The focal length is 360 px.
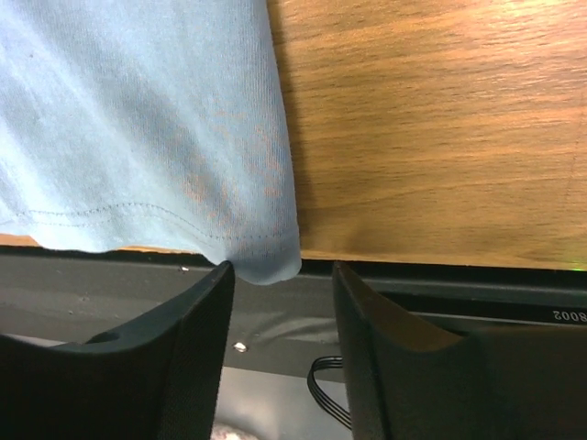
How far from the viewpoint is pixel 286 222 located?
134mm

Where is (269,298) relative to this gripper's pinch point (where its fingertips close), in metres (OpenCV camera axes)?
(-0.009, 0.022, 0.047)

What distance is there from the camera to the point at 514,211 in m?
0.121

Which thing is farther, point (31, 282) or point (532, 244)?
point (31, 282)

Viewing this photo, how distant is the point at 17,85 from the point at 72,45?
0.107ft

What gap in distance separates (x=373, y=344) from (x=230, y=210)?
8.1 centimetres

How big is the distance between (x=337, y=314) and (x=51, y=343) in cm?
32.3

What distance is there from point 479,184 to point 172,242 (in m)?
0.127

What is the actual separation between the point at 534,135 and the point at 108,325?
0.961 ft

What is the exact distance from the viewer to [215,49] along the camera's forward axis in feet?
0.330

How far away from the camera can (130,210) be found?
15.5cm

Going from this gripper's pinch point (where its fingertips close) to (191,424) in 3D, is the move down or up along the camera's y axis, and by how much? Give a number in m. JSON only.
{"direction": "down", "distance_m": 0.031}

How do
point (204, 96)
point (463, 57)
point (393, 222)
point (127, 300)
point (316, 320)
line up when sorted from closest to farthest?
point (463, 57) < point (204, 96) < point (393, 222) < point (316, 320) < point (127, 300)

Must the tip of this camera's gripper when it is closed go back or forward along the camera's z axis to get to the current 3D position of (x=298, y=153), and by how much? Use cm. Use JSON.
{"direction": "back", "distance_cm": 2.6}

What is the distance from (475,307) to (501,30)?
119 mm

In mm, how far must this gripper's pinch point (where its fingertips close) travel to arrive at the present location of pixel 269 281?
9

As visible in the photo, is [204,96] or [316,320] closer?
[204,96]

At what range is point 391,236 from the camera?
0.142m

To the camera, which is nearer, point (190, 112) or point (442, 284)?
point (190, 112)

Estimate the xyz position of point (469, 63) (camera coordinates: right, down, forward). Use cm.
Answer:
(4.4, -4.0, 9.1)

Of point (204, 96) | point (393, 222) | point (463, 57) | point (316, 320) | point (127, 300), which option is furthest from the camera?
point (127, 300)

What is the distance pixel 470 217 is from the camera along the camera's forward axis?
0.416 feet

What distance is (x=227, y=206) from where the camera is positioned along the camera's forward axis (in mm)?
135

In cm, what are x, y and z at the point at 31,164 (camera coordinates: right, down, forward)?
(-10.7, -2.3, 14.3)

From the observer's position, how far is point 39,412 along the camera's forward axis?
0.143 feet

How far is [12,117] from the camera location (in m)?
0.133

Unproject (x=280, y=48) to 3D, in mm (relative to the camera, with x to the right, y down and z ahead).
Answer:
(-4, -48, 99)
